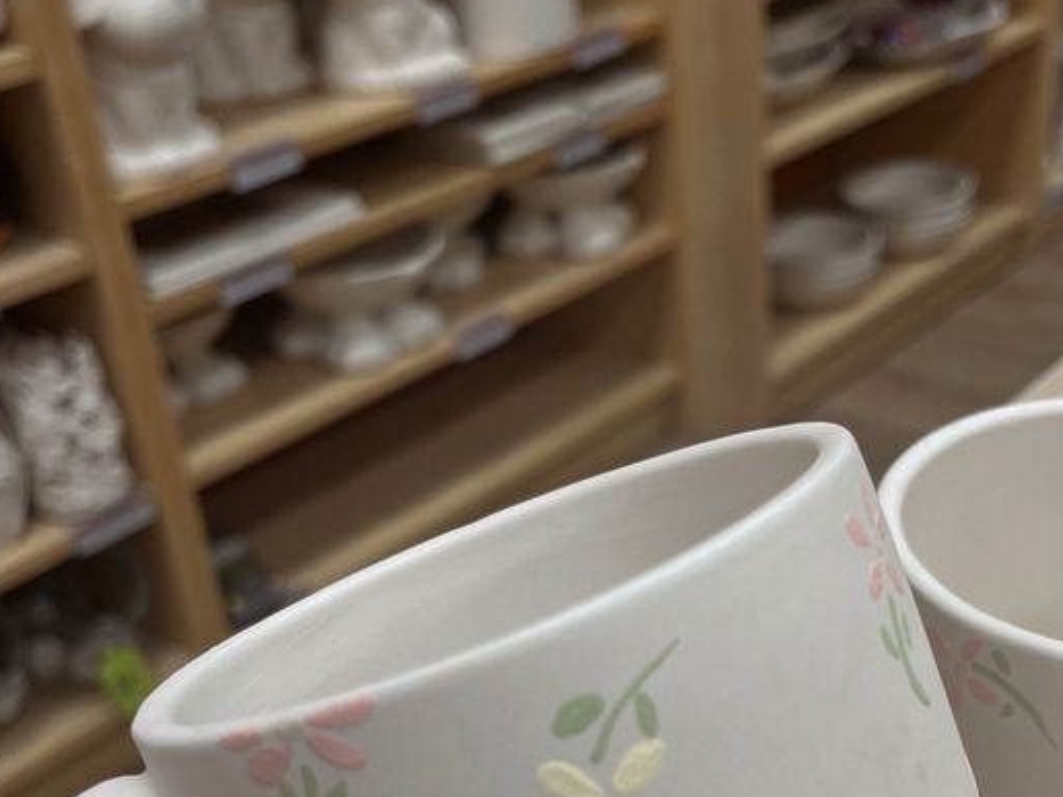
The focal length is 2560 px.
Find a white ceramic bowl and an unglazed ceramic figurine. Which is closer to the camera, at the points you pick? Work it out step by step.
White ceramic bowl: pixel (581, 182), depth: about 213.7 cm
Unglazed ceramic figurine: pixel (139, 38), depth: about 169.7 cm
Comparison: 169.7 < 213.7
Closer to the camera: unglazed ceramic figurine
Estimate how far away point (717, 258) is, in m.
2.29
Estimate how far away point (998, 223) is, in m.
2.72
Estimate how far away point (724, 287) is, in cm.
231.4
